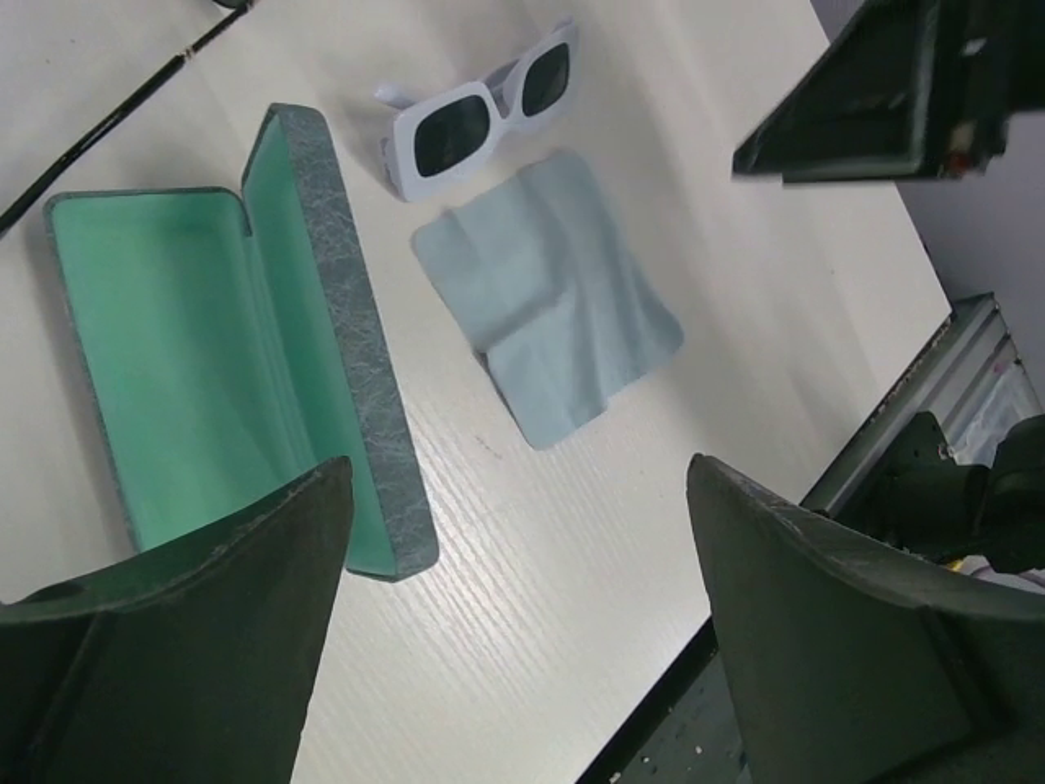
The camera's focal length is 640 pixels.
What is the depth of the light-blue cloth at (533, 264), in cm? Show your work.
Real span ≈ 12.9 cm
Opposite edges: (490, 191), (611, 394)
Span in pixels = sqrt((611 - 490)^2 + (394 - 191)^2) = 236 px
Depth = focal length * real span / span in pixels = 640 * 12.9 / 236 = 35.0 cm
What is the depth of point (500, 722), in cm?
29.1
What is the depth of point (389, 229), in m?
0.30
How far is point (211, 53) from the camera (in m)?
0.27
